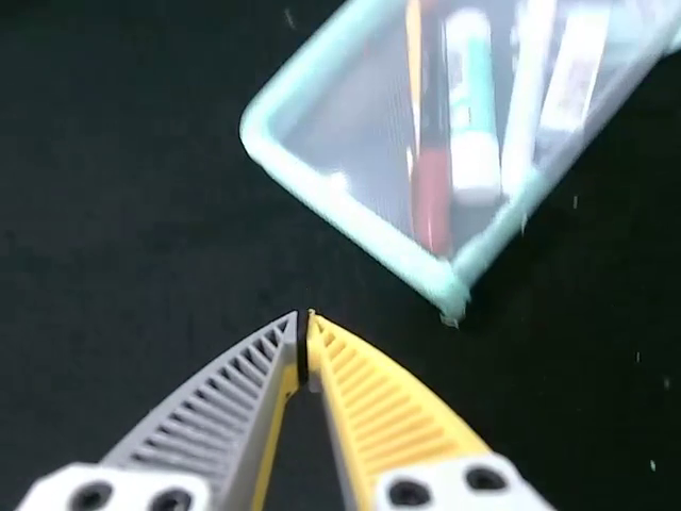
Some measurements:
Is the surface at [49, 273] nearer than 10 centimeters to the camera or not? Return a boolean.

false

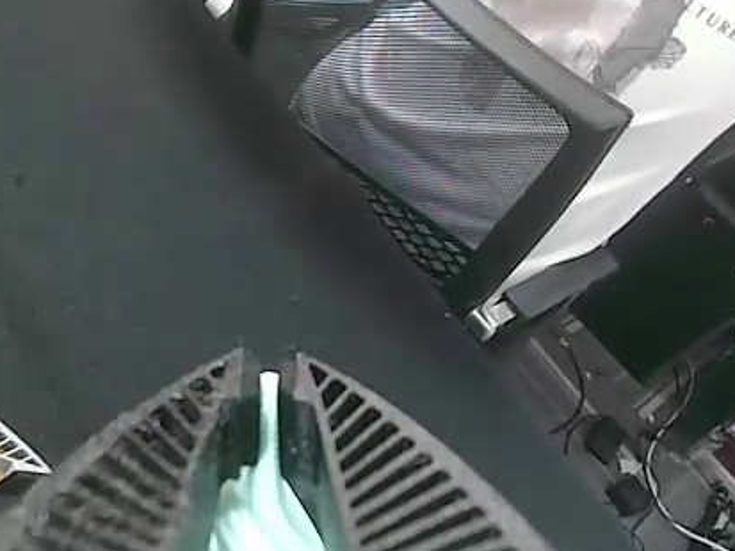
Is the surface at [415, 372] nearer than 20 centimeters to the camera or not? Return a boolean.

false

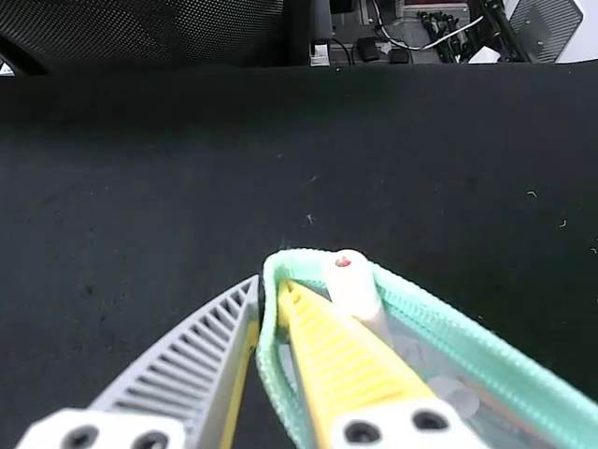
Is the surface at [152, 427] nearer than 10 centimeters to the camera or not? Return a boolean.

true

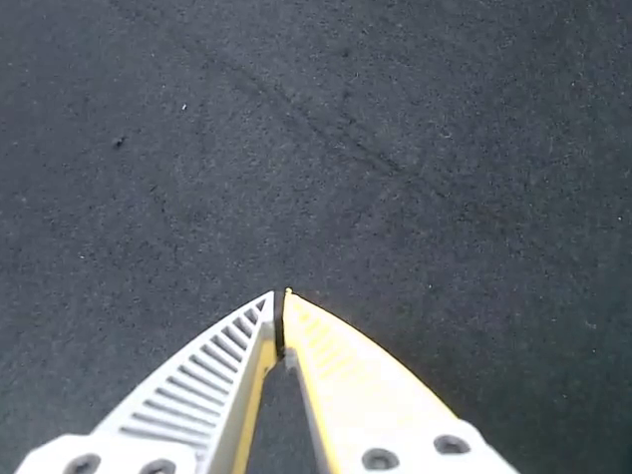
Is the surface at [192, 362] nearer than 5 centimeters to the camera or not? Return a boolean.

false

